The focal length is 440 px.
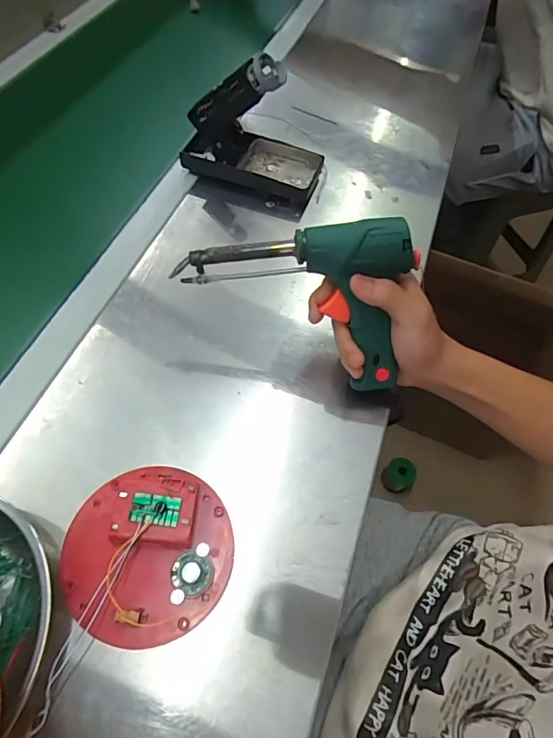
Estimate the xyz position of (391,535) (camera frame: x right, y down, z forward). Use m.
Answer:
(0.121, 0.176, 0.465)

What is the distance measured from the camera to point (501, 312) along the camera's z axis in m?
1.060

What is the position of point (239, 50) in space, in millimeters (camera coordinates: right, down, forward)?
(-86, -745, 1023)

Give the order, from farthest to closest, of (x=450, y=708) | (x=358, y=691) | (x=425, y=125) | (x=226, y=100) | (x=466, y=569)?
(x=425, y=125) > (x=226, y=100) > (x=466, y=569) > (x=358, y=691) > (x=450, y=708)

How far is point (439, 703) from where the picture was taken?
12.91 inches

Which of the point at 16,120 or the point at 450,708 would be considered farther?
the point at 16,120

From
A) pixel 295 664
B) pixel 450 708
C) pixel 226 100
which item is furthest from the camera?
pixel 295 664

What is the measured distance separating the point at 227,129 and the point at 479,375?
0.416m

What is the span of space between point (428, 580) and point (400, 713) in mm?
106

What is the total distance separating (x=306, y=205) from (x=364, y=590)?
0.438 m

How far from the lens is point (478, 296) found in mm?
1045

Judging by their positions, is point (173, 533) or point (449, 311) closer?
point (173, 533)

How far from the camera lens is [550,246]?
1348 mm

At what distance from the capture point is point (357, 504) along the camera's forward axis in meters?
0.363

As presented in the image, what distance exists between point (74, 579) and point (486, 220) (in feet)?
3.846

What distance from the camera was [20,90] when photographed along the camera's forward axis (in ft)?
3.441

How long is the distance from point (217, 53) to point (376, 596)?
115.1cm

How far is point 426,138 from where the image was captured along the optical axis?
3.584ft

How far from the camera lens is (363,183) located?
0.576m

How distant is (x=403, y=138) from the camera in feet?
3.613

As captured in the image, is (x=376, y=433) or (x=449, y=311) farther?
(x=449, y=311)

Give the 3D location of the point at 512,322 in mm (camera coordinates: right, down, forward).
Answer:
(575, -114, 1069)

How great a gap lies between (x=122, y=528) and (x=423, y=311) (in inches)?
11.22
